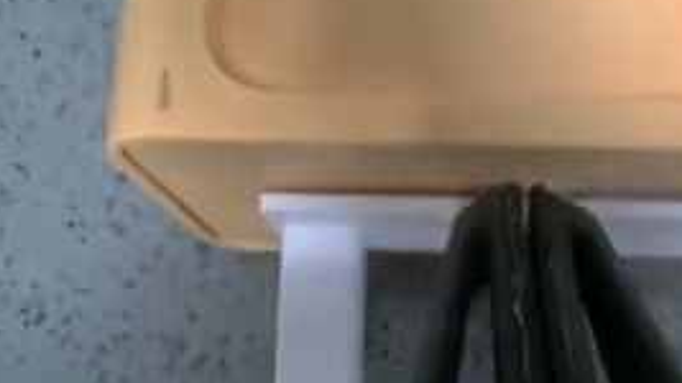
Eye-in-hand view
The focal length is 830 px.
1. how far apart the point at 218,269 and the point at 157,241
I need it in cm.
1.6 cm.
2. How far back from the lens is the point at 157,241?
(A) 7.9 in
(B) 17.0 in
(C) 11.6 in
A
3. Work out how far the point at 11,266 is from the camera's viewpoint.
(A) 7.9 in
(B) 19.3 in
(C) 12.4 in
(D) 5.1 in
A
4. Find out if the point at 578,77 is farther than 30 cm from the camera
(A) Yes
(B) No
B
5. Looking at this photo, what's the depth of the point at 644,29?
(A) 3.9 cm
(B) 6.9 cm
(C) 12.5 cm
C
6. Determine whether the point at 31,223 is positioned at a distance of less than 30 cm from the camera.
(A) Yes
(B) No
A
